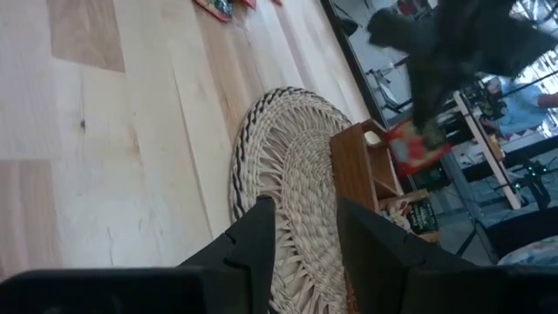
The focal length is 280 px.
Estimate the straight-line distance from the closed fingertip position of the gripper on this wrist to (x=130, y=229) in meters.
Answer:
0.129

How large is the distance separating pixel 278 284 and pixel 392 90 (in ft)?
11.929

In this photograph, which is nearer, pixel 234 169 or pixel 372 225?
pixel 372 225

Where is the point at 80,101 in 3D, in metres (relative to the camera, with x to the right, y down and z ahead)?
(-0.134, -0.038, 0.188)

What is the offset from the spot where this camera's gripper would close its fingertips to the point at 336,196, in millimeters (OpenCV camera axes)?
(60, 29, 248)

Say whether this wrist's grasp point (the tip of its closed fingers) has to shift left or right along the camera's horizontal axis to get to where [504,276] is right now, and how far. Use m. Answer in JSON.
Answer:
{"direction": "right", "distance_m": 0.019}

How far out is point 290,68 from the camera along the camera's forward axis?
0.424 m

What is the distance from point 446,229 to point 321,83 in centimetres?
342.1

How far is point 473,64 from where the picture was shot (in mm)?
285

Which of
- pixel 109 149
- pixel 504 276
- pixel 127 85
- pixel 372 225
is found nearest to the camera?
pixel 504 276

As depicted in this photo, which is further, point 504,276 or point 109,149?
point 109,149

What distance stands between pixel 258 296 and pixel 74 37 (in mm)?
231

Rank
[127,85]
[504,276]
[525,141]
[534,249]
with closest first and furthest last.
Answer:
[504,276] → [127,85] → [525,141] → [534,249]

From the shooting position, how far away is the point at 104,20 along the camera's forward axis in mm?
226

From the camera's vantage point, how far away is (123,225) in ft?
0.579

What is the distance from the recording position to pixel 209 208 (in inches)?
8.92

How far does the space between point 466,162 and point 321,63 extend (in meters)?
2.945

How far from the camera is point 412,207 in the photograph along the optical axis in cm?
34.9

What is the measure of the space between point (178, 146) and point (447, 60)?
0.896 ft

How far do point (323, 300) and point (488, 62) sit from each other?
28.5 centimetres

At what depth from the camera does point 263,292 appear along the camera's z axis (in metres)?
0.076

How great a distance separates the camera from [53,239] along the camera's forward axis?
0.490ft

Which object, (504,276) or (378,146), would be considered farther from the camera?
(378,146)

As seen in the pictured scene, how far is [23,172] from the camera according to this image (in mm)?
152

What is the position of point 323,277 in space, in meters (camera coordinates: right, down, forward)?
(0.042, 0.117, 0.279)

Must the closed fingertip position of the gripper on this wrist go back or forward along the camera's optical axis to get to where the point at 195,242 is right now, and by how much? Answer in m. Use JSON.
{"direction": "forward", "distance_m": 0.097}

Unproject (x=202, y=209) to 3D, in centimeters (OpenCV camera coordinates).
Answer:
(-6.0, 4.0, 22.1)
